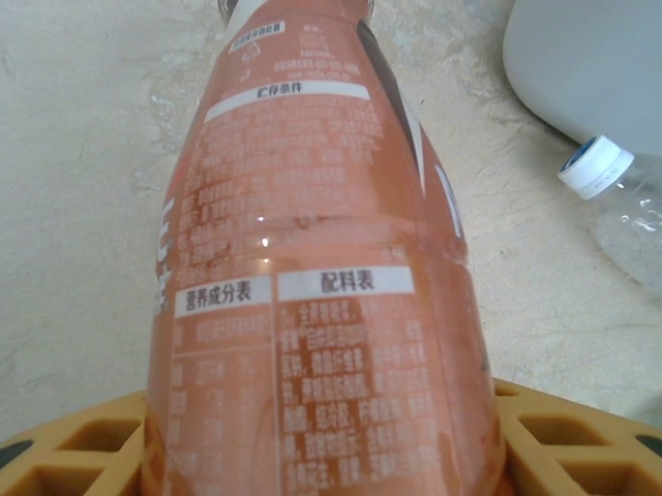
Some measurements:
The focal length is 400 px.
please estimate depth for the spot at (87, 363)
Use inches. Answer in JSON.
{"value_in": 6.4}
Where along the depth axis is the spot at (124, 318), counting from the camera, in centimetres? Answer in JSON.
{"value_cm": 17.2}
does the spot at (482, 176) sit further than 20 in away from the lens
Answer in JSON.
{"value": false}
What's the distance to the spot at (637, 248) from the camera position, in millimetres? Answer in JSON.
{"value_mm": 244}
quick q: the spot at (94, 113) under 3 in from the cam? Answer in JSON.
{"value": false}
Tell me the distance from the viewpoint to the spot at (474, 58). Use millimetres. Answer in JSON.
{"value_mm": 273}
